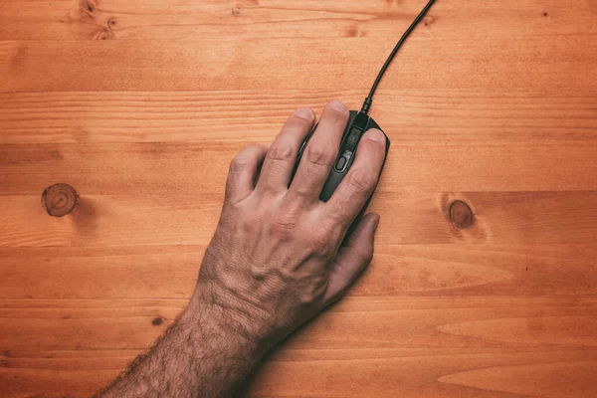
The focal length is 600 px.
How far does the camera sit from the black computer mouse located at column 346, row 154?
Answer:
About 0.444 m from the camera.
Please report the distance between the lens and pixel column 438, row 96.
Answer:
Roughly 0.466 m.
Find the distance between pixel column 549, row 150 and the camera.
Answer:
Approximately 0.462 m.
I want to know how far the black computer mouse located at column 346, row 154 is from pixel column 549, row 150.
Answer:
I'd say 0.158 m.
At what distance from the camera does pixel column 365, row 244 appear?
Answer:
Roughly 0.444 m.
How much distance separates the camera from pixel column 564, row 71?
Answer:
Somewhere near 0.468 m.
